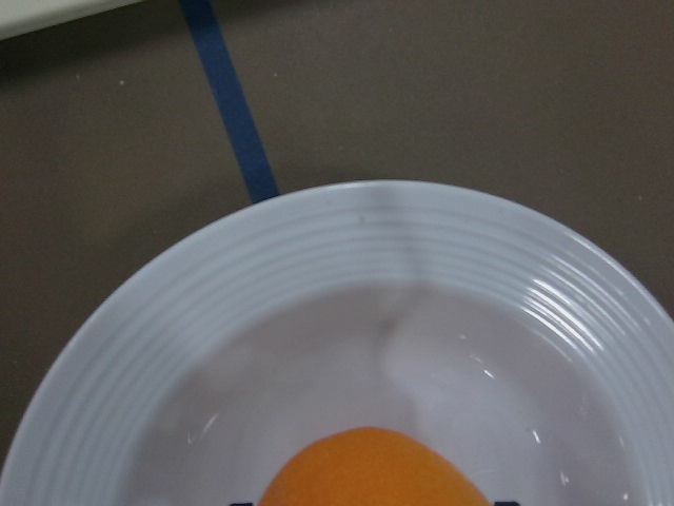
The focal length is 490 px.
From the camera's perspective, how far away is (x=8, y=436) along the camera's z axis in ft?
0.523

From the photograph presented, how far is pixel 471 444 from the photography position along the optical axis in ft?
0.541

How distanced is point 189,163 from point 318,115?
0.047 meters

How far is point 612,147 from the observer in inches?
7.11

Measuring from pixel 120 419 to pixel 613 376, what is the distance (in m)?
0.144

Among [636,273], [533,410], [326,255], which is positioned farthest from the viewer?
[636,273]

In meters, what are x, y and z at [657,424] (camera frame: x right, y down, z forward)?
(0.098, 0.052, 0.148)

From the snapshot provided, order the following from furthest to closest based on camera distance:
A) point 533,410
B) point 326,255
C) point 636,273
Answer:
point 636,273 → point 533,410 → point 326,255

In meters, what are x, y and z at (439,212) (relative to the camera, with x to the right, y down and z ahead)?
(0.029, -0.012, 0.140)

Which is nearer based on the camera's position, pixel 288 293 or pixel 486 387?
pixel 288 293

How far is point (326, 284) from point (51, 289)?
9.4cm

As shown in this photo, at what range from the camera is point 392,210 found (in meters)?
0.139

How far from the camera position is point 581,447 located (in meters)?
0.158

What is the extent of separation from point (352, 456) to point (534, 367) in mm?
64

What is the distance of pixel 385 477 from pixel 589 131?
0.461 ft

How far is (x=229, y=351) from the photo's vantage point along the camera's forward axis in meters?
0.140

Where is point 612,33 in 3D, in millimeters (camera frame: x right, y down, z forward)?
(102, -82, 181)

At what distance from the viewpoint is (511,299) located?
0.483ft

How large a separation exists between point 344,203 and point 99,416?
0.289 ft

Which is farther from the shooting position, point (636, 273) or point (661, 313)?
point (636, 273)

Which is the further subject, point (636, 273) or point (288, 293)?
point (636, 273)

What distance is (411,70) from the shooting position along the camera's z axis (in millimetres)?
173

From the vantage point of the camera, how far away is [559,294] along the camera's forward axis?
0.477 feet
